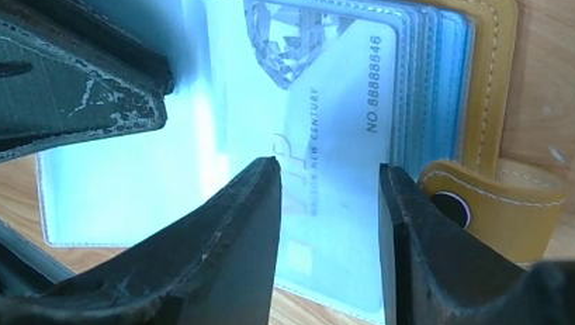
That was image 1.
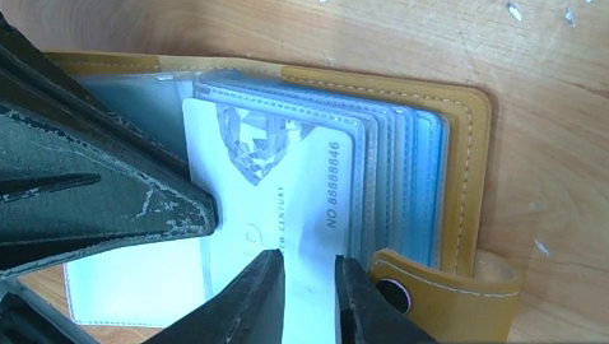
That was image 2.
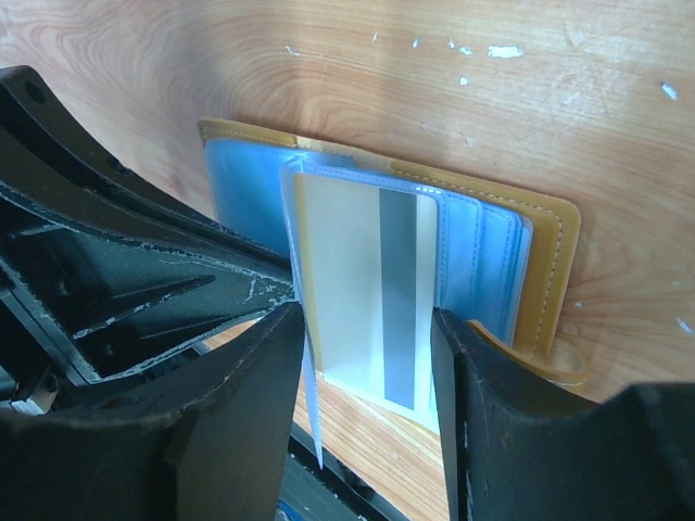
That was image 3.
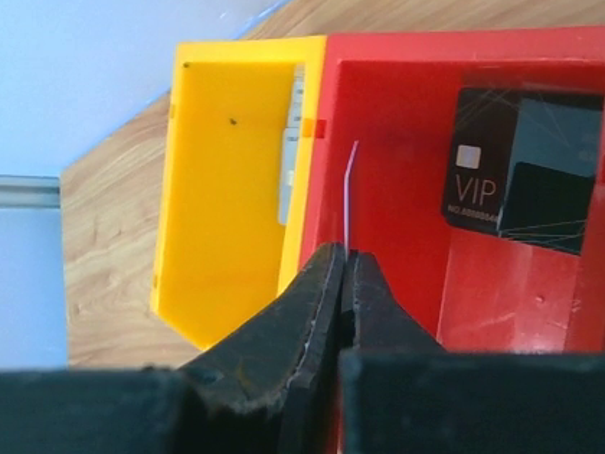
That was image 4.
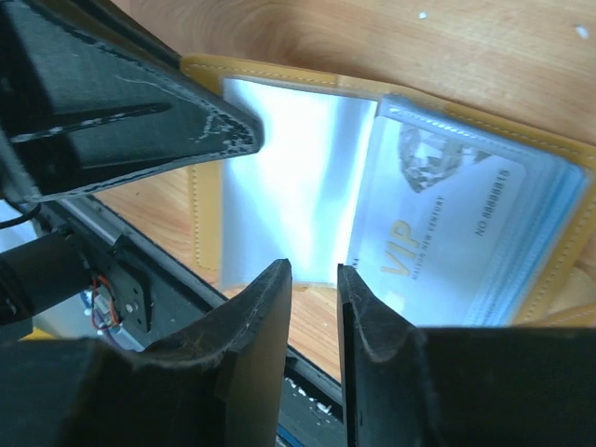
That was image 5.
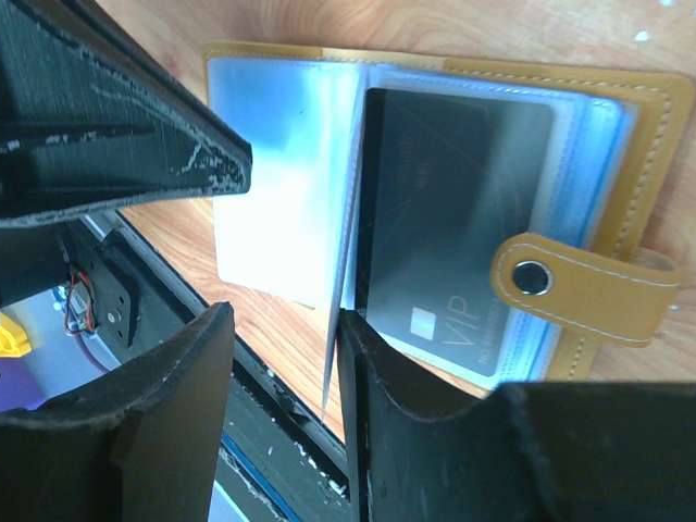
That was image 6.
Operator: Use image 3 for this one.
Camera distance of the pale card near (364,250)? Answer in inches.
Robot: roughly 6.1 in
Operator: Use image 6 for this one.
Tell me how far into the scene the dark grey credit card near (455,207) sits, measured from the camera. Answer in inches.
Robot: roughly 5.5 in
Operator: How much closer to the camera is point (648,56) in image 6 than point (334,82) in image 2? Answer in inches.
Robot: 1.3 in
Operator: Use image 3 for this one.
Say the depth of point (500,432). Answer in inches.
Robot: roughly 2.4 in
